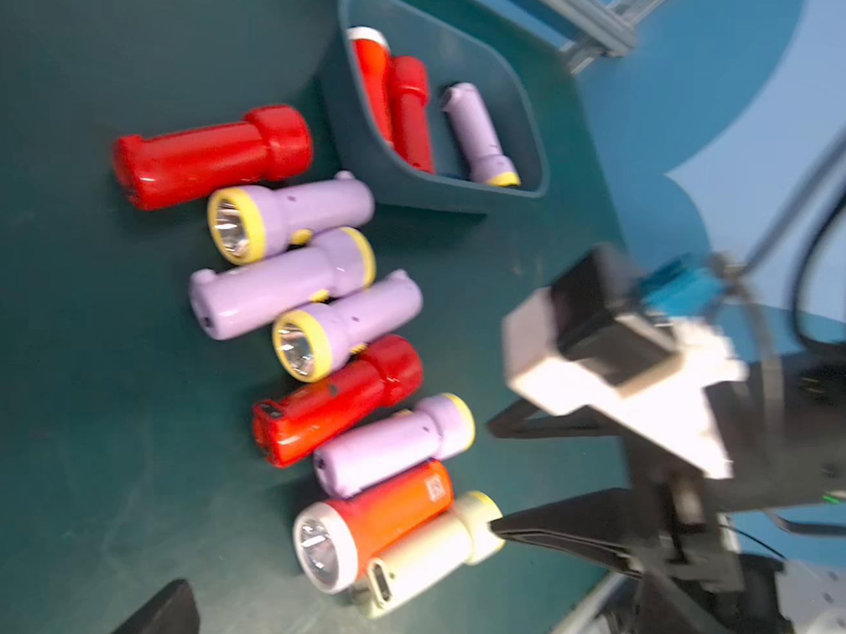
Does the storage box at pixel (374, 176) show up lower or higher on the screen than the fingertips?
The storage box at pixel (374, 176) is higher in the shot.
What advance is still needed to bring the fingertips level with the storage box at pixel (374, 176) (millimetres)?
311 mm along the approach axis.
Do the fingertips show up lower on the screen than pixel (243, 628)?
No.
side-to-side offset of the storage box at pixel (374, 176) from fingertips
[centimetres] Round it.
Something like 3 cm to the left.
